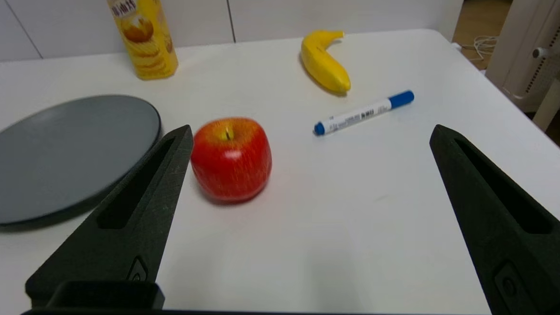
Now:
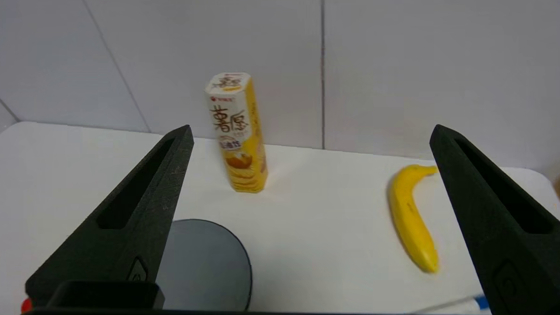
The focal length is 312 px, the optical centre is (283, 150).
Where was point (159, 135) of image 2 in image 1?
[57, 63]
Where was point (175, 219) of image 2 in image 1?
[77, 110]
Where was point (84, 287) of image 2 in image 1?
on the gripper
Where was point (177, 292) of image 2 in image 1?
[80, 154]
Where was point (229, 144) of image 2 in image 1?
[122, 7]
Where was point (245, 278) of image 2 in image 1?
[157, 128]
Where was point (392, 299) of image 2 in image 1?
[312, 119]
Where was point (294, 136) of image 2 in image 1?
[203, 31]
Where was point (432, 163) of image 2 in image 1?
[338, 37]
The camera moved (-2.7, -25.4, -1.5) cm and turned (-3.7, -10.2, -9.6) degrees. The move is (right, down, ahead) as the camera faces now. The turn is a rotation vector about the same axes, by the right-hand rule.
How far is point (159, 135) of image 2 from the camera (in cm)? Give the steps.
Same point in image 1: (57, 63)
Lens distortion: small
With the camera's turn undone = (57, 63) rotated by (3.7, 10.2, 9.6) degrees = (146, 21)
Shift in y = 21 - 135 = -114 px
Pixels from centre = 21 - 150 = -129 px
Depth = (focal length × move down - pixels from centre × move ahead) / shift = (312 × (-25.4) - (-129) × (-1.5)) / (-114) = (-7924.8 - 193.5) / (-114) = -8118.3 / (-114) = 71.2 cm
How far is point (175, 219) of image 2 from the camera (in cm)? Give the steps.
Same point in image 1: (77, 110)
Lens distortion: small
With the camera's turn undone = (77, 110) rotated by (3.7, 10.2, 9.6) degrees = (157, 67)
Shift in y = 67 - 219 = -152 px
Pixels from centre = 67 - 150 = -83 px
Depth = (focal length × move down - pixels from centre × move ahead) / shift = (312 × (-25.4) - (-83) × (-1.5)) / (-152) = (-7924.8 - 124.5) / (-152) = -8049.3 / (-152) = 53.0 cm
